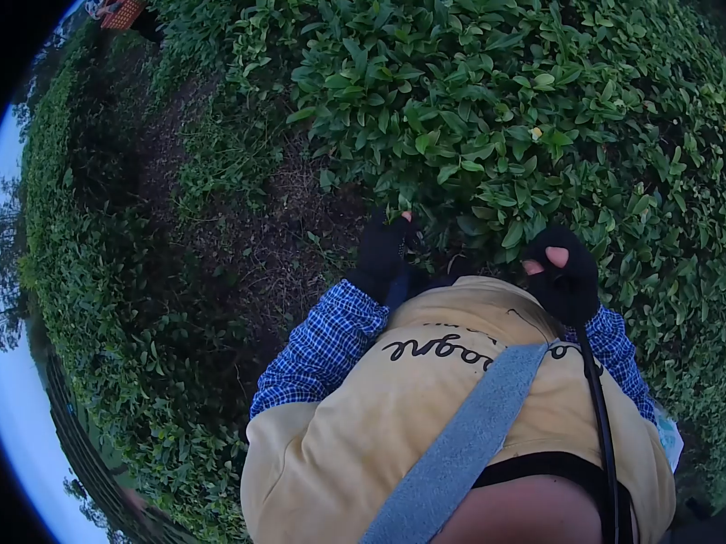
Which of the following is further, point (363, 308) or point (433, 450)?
point (363, 308)

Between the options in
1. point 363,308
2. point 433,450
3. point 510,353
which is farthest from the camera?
point 363,308

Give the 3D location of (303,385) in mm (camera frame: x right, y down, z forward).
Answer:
(-71, 129, 300)

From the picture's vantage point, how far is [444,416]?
17.0 cm

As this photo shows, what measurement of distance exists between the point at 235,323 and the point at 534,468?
1146 millimetres

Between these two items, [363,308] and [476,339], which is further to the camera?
[363,308]

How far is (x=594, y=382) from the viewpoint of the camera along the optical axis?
15.1cm

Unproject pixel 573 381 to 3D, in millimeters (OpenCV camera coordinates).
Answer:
(159, 84, 157)

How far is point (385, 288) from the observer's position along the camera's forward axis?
38.7cm

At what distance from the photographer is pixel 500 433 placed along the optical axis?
147 millimetres

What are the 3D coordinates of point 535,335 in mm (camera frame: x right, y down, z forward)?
(183, 68, 253)

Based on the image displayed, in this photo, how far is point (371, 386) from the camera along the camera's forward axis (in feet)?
0.637

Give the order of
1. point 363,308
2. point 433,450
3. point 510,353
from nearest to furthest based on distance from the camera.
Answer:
point 433,450
point 510,353
point 363,308

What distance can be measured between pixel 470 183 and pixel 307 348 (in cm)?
33.1

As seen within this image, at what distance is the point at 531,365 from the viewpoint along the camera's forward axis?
7.33 inches

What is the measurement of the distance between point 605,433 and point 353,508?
18.8 centimetres

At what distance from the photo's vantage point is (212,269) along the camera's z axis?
1.457m

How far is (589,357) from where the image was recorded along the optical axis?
0.166 meters

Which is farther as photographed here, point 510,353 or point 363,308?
point 363,308

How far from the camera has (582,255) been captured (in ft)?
0.697

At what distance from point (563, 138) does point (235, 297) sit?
1577mm

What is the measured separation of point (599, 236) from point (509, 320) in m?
0.215

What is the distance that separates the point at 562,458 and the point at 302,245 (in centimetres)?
128.5
